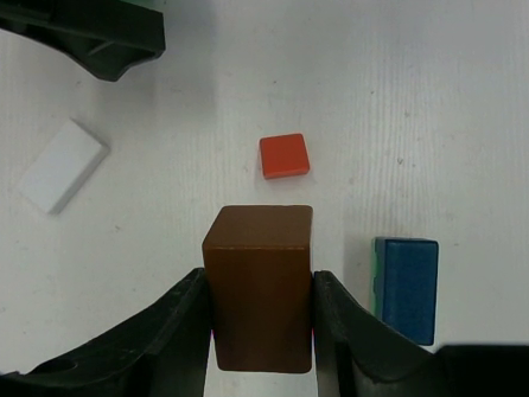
> If a function returns true when its first argument is farther from the camera, does `check(the brown block at pixel (256, 245), the blue block at pixel (407, 261))` return true?
No
> Would cropping away the left half of this picture keep the blue block at pixel (407, 261) in view?
Yes
> Tap the brown block at pixel (256, 245) on its side nearest the blue block at pixel (407, 261). Does it scoot right or left as the camera sees it?
Left
> Suppose the lens is sharp at the distance of the brown block at pixel (256, 245). Is the blue block at pixel (407, 261) blurry from being behind the focus or in front of the focus?
Behind the focus
